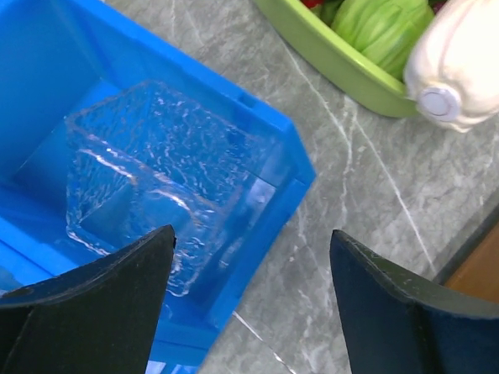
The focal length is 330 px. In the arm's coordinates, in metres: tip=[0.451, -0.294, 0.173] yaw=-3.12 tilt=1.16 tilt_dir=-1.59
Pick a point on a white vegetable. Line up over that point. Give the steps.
White vegetable: at (480, 53)
Spot straight below the gripper: (243, 257)
Offset right in the picture ≈ 0.135 m
Offset up in the picture ≈ 0.115 m
Picture right, in the arm's axes = (cos(yaw), sin(yaw)) = (cos(-3.12), sin(-3.12)) = (-1.000, -0.022)
Picture up, in the arm's axes = (-sin(yaw), cos(yaw)) = (0.022, -1.000)
Move = offset right × picture right + offset up × picture up = 0.135 × (-1.000, -0.022) + 0.115 × (0.022, -1.000) = (-0.132, -0.118) m
Goal = tip + move = (0.451, -0.294) + (-0.132, -0.118) = (0.319, -0.412) m
Length of the move = √((-0.132)² + (-0.118)²) = 0.177 m
Lined up before the move (within 0.02 m)? 0.177 ≥ 0.02, so no
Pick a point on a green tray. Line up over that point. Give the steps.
Green tray: at (333, 57)
Spot straight below the gripper: (243, 257)
Offset right in the picture ≈ 0.073 m
Offset up in the picture ≈ 0.176 m
Picture right, in the arm's axes = (cos(yaw), sin(yaw)) = (cos(-3.12), sin(-3.12)) = (-1.000, -0.022)
Picture up, in the arm's axes = (-sin(yaw), cos(yaw)) = (0.022, -1.000)
Move = offset right × picture right + offset up × picture up = 0.073 × (-1.000, -0.022) + 0.176 × (0.022, -1.000) = (-0.069, -0.178) m
Goal = tip + move = (0.451, -0.294) + (-0.069, -0.178) = (0.382, -0.472) m
Length of the move = √((-0.069)² + (-0.178)²) = 0.191 m
Lined up before the move (within 0.02 m)? 0.191 ≥ 0.02, so no
